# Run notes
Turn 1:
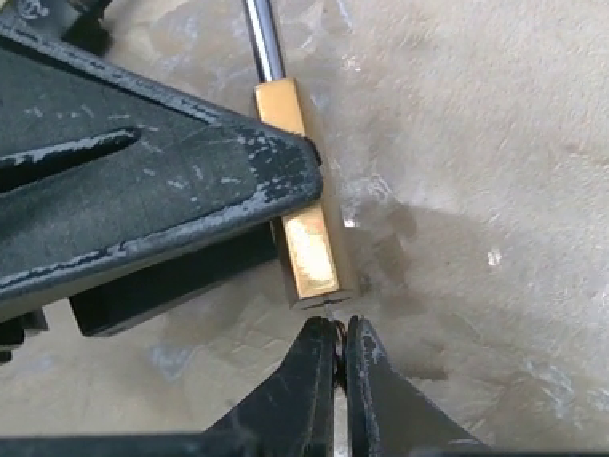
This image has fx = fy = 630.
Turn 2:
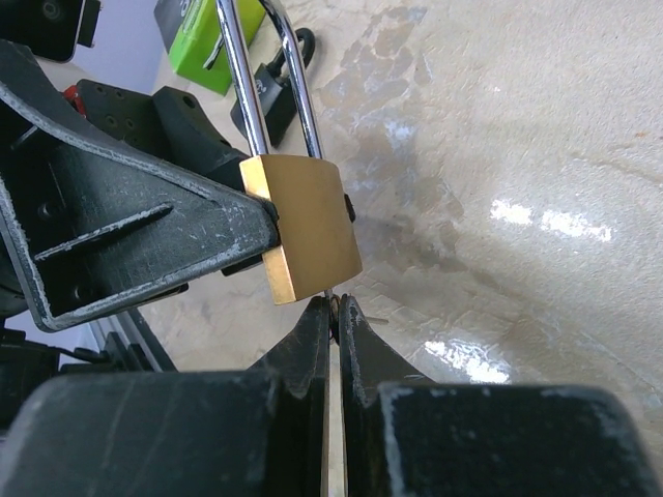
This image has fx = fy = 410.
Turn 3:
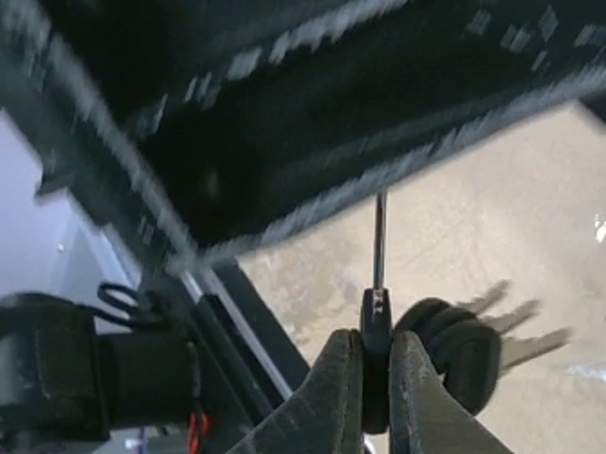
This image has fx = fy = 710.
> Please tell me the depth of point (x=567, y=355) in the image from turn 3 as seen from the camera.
Approx. 10 inches.
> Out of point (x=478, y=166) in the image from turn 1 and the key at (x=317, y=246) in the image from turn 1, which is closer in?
The key at (x=317, y=246) in the image from turn 1.
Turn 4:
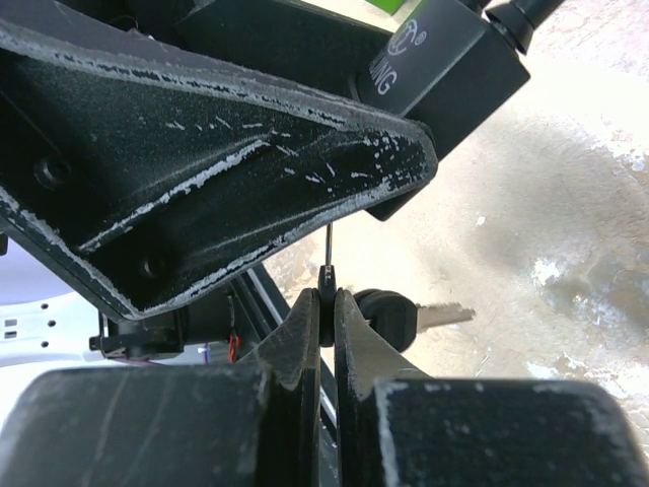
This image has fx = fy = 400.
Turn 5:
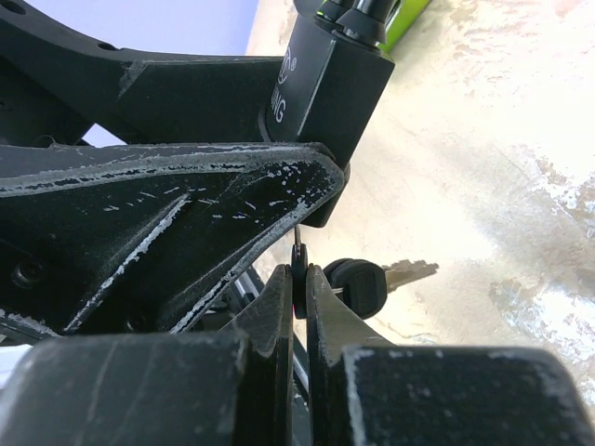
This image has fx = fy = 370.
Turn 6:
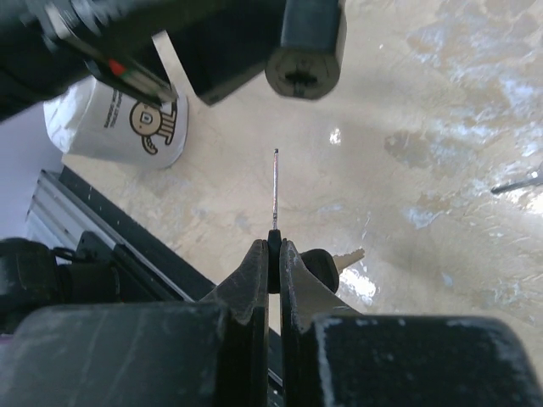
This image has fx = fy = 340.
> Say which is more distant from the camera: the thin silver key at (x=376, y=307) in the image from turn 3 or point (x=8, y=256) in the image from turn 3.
Point (x=8, y=256) in the image from turn 3.
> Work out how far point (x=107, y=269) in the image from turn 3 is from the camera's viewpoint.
Approx. 25 inches.
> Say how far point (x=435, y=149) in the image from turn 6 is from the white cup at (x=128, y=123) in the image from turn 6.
Approx. 11 inches.
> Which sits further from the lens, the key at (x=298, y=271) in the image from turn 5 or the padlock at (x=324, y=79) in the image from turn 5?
The key.
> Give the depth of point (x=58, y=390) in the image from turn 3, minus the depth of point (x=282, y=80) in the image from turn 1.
11 inches.
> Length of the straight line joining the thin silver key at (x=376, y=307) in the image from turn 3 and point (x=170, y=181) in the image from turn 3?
Approx. 2 inches.
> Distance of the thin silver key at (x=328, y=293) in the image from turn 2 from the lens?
Approx. 6 inches.
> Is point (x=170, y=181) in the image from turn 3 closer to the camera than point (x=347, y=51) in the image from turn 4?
Yes.
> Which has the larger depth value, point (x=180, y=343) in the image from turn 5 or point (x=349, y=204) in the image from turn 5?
Point (x=349, y=204) in the image from turn 5.
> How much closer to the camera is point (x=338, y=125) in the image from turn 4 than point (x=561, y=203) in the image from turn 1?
4 inches.
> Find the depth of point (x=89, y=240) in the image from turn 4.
Approx. 3 inches.
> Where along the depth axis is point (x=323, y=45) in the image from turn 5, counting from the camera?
Approx. 3 inches.
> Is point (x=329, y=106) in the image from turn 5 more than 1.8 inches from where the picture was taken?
Yes.
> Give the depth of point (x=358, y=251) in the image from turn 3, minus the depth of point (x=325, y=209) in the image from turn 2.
9 inches.
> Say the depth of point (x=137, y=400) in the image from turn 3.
Approx. 17 inches.
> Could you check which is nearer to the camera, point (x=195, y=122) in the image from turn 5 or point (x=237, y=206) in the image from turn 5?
Point (x=237, y=206) in the image from turn 5.
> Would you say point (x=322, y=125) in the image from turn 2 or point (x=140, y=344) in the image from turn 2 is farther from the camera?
Point (x=140, y=344) in the image from turn 2.
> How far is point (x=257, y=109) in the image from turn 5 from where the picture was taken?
Approx. 6 inches.
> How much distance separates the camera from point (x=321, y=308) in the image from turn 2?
Approx. 5 inches.
